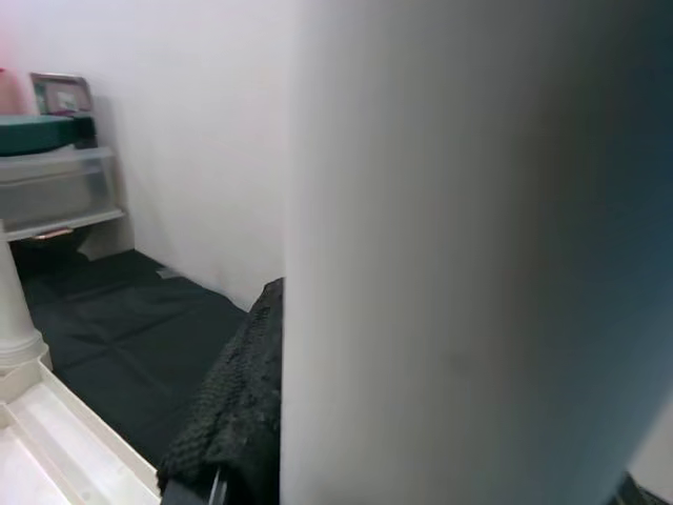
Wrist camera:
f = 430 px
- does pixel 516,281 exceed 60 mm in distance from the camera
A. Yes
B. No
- B
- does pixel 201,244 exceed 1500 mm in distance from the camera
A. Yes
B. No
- B
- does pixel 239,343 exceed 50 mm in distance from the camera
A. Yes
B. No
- A
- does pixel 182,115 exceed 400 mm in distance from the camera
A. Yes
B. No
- A
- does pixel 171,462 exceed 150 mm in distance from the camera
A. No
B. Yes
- A
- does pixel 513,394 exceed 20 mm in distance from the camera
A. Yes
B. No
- A
